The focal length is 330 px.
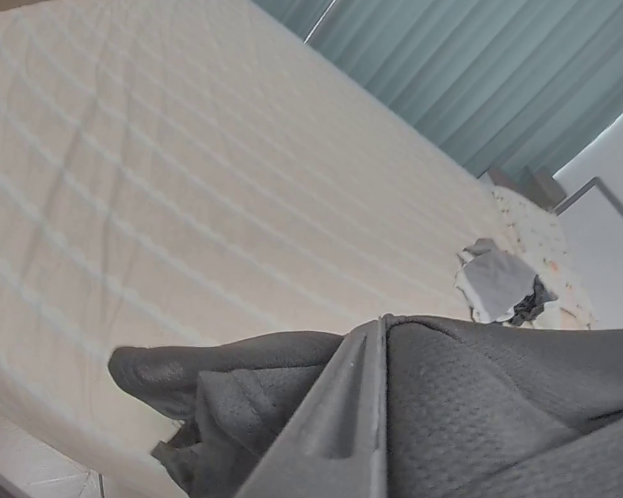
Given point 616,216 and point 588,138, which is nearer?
point 616,216

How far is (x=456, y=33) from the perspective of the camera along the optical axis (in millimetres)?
1322

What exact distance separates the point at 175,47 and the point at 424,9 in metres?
1.28

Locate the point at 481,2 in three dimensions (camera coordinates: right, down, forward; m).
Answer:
(0.813, -1.203, 1.174)

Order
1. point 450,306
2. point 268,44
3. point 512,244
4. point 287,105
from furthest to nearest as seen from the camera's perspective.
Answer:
point 512,244 > point 268,44 > point 287,105 > point 450,306

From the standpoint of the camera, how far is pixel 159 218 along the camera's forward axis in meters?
0.48

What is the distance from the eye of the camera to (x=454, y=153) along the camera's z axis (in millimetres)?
1782

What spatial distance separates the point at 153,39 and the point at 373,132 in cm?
75.8

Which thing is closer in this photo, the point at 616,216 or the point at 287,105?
the point at 287,105

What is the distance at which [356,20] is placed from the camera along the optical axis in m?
1.42

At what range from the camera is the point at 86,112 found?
1.561 ft

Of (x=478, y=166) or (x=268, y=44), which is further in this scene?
(x=478, y=166)

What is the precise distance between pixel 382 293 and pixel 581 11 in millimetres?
1798

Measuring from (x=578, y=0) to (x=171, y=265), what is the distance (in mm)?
2034

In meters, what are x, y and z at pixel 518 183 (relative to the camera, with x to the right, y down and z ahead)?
(1.314, -0.372, 1.814)

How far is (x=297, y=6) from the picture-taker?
4.739 ft

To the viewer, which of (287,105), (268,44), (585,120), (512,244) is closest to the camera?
(287,105)

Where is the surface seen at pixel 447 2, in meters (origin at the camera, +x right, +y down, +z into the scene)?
(0.639, -1.205, 1.231)

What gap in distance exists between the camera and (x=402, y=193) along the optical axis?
3.123ft

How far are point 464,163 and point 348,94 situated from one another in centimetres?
101.4

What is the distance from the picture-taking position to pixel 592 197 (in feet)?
4.28

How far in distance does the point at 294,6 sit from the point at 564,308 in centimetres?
193.5

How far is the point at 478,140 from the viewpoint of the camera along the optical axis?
168.6cm
